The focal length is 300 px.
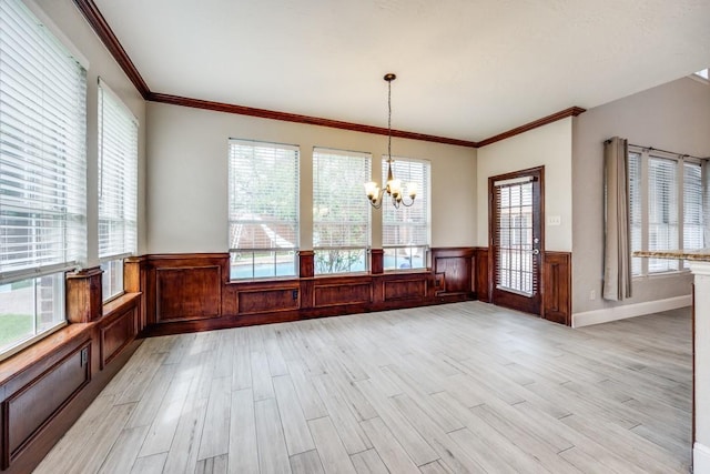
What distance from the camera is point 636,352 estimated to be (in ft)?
10.1

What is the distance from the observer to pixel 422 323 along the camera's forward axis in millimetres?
4129

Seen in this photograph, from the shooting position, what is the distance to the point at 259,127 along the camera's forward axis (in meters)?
4.06

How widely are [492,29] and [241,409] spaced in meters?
3.53

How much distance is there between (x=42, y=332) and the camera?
1.86 meters

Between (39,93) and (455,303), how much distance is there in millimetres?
5459

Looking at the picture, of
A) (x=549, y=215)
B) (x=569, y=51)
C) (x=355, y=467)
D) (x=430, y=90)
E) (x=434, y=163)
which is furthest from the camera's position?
(x=434, y=163)

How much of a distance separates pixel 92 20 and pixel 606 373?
16.8 feet

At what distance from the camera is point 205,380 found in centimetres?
254

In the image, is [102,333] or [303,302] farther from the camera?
[303,302]

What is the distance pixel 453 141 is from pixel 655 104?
303 cm

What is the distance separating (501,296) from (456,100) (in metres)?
3.27

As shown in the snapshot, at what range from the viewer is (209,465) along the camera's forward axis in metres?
1.60

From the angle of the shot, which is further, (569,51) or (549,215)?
(549,215)

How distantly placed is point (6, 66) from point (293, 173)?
9.48 feet

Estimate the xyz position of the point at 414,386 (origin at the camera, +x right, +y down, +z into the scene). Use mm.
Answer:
(487, 1230, 2430)

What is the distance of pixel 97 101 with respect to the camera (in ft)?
7.78

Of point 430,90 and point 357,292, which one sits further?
point 357,292

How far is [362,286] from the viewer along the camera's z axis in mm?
4664

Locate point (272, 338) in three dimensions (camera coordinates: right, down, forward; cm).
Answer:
(-100, 122, 358)

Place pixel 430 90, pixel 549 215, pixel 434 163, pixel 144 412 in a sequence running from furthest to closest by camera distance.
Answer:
pixel 434 163, pixel 549 215, pixel 430 90, pixel 144 412

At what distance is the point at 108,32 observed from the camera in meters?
2.44

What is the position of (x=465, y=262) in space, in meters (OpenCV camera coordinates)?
(2.03, 0.47, 5.44)
